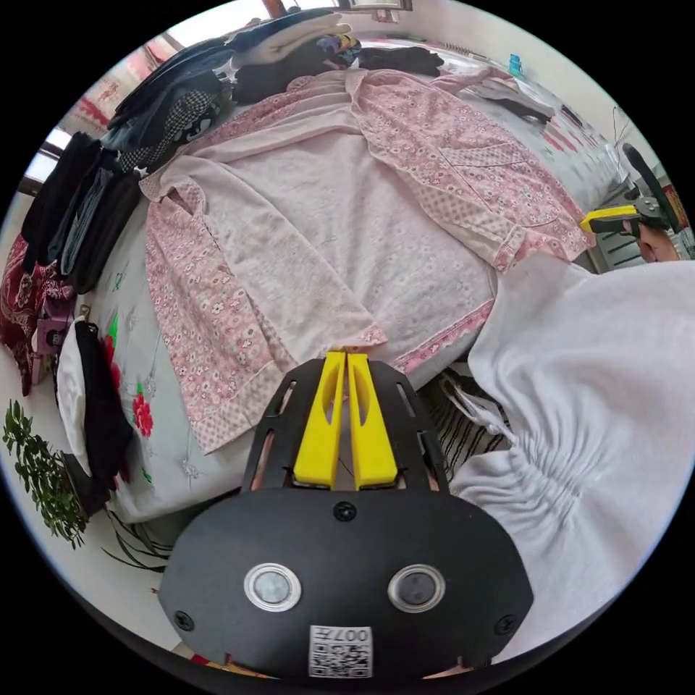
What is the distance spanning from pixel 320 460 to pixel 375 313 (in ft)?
0.400

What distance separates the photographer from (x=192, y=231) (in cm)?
16.8

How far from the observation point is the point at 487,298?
6.03 inches

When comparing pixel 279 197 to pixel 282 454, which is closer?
pixel 282 454

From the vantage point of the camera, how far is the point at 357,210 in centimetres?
16.4

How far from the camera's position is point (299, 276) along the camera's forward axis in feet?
0.543

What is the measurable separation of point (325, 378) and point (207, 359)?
15.8 cm

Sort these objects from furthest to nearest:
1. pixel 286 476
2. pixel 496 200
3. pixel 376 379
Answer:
pixel 496 200 → pixel 376 379 → pixel 286 476

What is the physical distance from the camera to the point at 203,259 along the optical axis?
15.6 cm

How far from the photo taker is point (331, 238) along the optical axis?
16.5 cm

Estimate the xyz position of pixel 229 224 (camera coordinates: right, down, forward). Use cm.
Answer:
(-13.8, -14.5, 17.9)

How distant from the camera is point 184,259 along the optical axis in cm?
15.4

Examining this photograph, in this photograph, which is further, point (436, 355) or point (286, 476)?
point (436, 355)

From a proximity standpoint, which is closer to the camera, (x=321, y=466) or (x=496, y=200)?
(x=321, y=466)

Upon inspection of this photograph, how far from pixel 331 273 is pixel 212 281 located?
10.6 cm

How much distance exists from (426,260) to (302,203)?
0.439ft

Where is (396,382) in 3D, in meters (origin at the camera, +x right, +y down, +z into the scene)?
(0.021, 0.014, 0.097)

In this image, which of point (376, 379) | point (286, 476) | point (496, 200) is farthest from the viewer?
point (496, 200)

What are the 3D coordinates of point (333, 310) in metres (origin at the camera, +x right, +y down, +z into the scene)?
(-0.015, -0.034, 0.162)

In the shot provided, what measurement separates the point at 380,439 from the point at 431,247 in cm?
16.0

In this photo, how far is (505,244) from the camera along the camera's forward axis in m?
0.135

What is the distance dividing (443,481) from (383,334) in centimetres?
11.2

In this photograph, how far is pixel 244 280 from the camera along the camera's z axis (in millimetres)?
170
